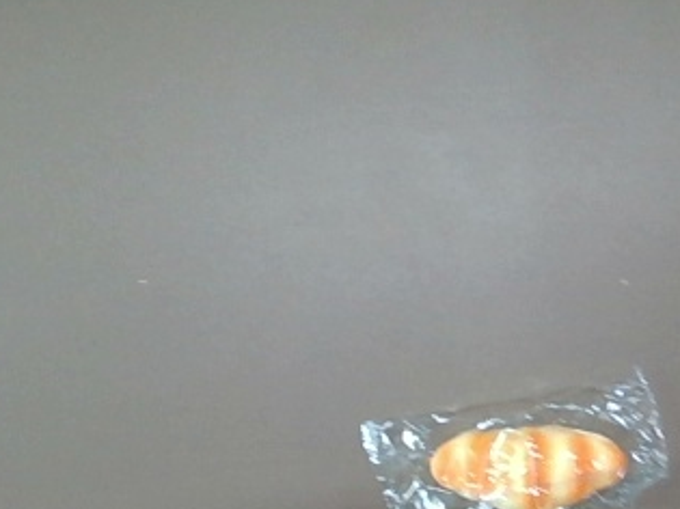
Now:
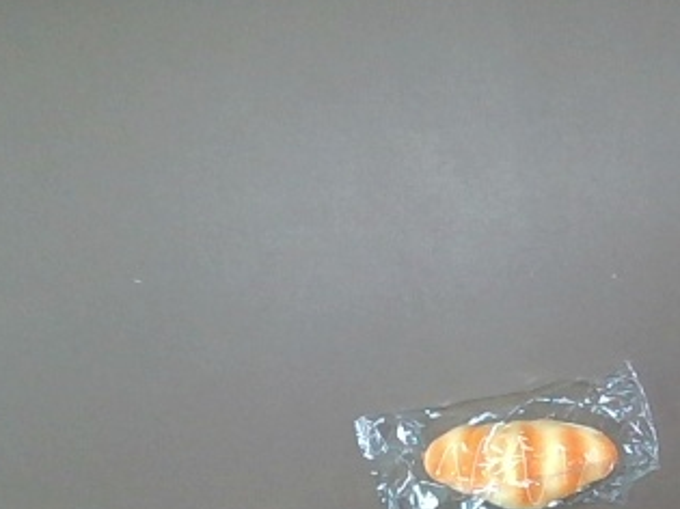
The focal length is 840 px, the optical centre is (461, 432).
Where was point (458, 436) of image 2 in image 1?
[466, 442]
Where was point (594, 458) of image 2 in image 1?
[602, 465]
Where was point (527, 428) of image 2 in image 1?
[536, 434]
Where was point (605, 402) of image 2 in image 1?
[614, 409]
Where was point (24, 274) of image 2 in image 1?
[28, 274]
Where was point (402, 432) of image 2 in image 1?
[409, 437]
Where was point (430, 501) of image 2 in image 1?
[437, 507]
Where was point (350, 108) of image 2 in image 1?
[360, 109]
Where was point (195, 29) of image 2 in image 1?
[203, 26]
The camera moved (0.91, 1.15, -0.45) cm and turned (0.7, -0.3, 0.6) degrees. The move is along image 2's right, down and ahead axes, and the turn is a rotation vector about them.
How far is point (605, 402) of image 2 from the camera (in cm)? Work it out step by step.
Match in image 1: (614, 409)
Lens distortion: small
With the camera's turn undone = (614, 409) rotated by (-0.7, 0.3, -0.6) degrees = (618, 418)
Shift in y = 418 - 402 = 16 px
Pixels from centre = 418 - 432 = -14 px
Depth = (focal length · move down - pixels from centre · move ahead) / shift = (840 · 1.15 - (-14) · (-0.45)) / 16 = (966 - 6.3) / 16 = 959.7 / 16 = 60.0 cm
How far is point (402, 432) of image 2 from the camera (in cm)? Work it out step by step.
Match in image 1: (409, 437)
Lens distortion: small
With the camera's turn undone = (409, 437) rotated by (-0.7, 0.3, -0.6) degrees = (414, 448)
Shift in y = 448 - 432 = 16 px
Pixels from centre = 448 - 432 = 16 px
Depth = (focal length · move down - pixels from centre · move ahead) / shift = (840 · 1.15 - 16 · (-0.45)) / 16 = (966 - (-7.2)) / 16 = 973.2 / 16 = 60.8 cm
